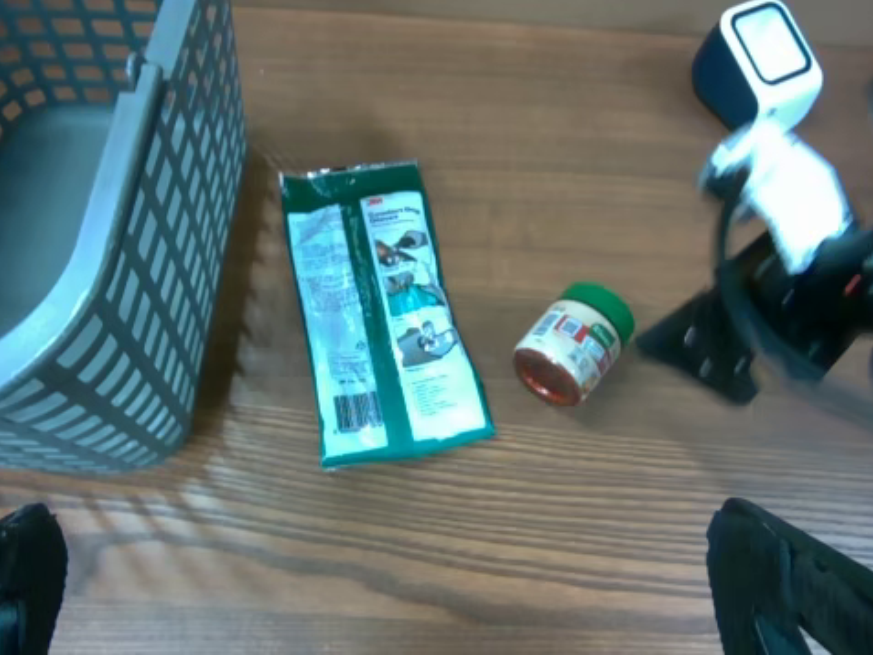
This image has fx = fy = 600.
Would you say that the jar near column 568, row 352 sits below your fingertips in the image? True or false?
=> False.
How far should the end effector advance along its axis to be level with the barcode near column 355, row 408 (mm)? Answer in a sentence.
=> The gripper's remaining advance to be level with the barcode near column 355, row 408 is 324 mm.
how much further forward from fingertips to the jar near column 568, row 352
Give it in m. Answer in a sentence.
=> Only counting the approach direction, the jar near column 568, row 352 is forward of the fingertip plane by 0.319 m.
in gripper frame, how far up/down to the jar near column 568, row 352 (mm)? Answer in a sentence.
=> For the arm to point straight at the jar near column 568, row 352, its up/down shift in the end effector's frame is 140 mm down.
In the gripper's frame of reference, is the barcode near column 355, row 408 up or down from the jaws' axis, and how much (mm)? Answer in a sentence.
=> The up/down offset of the barcode near column 355, row 408 from the tool axis, in gripper coordinates, is 194 mm down.
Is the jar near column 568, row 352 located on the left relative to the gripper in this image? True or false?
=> False
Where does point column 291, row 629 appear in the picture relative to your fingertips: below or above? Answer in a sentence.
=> Point column 291, row 629 appears below the fingertips in the picture.
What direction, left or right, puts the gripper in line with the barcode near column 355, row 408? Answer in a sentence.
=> For alignment with the barcode near column 355, row 408, the direction of travel is left.
